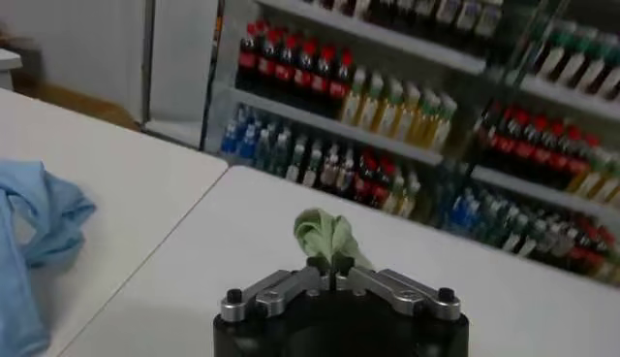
distance from camera to point (158, 146), in m?
0.56 m
camera to point (86, 218) distance pls
I need it in m.
0.39 m
Camera distance of point (22, 78), in m?
2.00 m
Measure how far point (589, 183) and point (86, 218) are from each other. I need it in m.
1.62 m
Check whether the distance from the camera to point (389, 36) is below 1.9 m.
Yes
Say how much deeper point (53, 87) sits than point (575, 135). I need it in m.
0.81 m
What distance is point (589, 183) from the camera at, in m?
1.25 m
need distance point (53, 87) to point (389, 36)
I need it in m.
2.12 m
